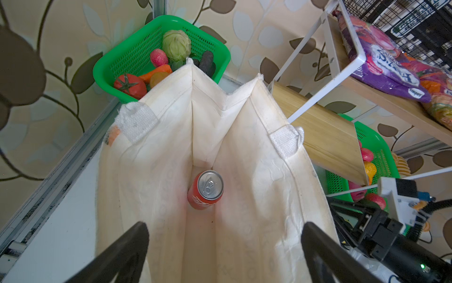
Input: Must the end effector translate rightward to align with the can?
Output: No.
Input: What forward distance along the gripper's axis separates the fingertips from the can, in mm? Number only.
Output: 165
